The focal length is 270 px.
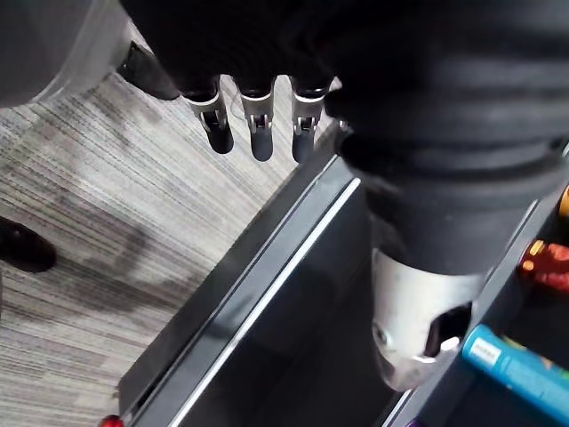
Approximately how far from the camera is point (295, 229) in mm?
649

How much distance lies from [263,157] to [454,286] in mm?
153

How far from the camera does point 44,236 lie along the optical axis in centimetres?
51.8

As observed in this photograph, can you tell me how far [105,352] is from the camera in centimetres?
63.7

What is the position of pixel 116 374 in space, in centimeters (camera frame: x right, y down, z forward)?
(-43.1, 37.3, 66.5)

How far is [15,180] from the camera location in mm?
473

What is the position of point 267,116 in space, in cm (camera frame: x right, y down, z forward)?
(-1.5, -6.2, 15.9)

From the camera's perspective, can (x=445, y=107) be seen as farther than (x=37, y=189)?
No

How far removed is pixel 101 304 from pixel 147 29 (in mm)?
696

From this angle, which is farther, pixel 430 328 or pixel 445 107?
pixel 430 328

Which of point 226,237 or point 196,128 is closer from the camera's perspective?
point 196,128

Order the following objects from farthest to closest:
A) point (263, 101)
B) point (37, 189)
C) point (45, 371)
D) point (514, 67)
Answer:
1. point (45, 371)
2. point (37, 189)
3. point (263, 101)
4. point (514, 67)

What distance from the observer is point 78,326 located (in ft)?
1.948

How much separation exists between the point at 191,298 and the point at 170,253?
0.439ft

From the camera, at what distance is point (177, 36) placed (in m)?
0.076

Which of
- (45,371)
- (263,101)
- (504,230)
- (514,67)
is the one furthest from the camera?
(45,371)

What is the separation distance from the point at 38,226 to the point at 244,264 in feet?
1.294

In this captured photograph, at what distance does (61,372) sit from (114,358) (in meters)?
0.100

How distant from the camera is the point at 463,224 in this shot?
0.213 feet

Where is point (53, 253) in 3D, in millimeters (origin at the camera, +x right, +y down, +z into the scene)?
(-462, 59, 526)

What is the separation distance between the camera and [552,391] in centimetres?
35.0

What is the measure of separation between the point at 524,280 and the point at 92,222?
810 mm

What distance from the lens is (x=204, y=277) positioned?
28.11 inches
